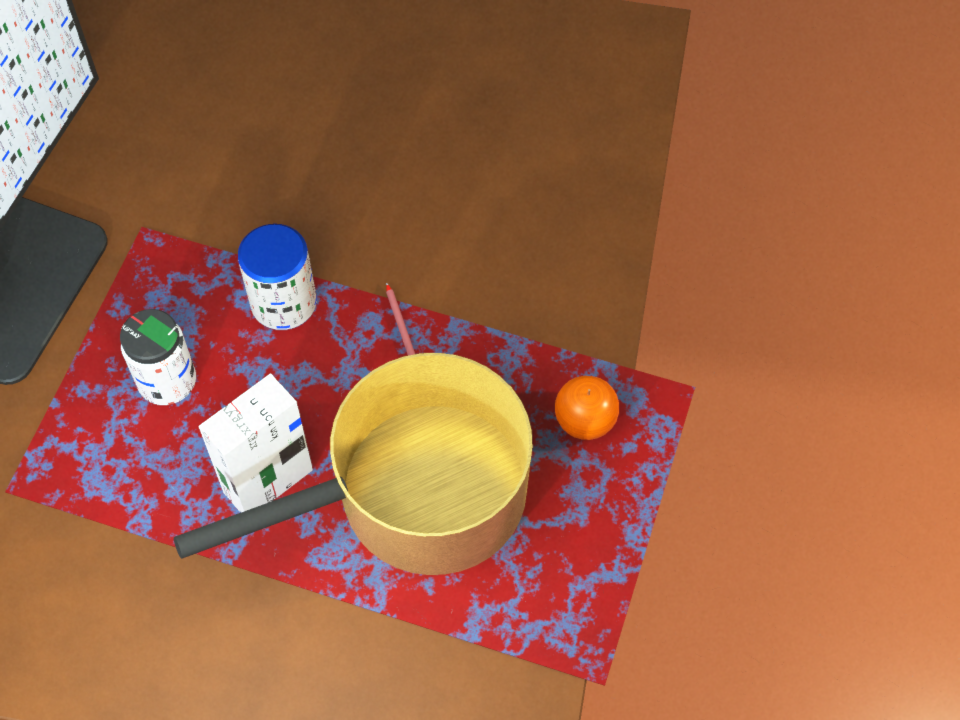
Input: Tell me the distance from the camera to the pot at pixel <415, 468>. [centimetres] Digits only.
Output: 166
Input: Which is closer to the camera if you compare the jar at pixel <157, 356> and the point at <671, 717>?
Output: jar at pixel <157, 356>
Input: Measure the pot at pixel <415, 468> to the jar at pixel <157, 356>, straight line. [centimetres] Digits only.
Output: 29
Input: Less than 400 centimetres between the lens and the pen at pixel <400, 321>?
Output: yep
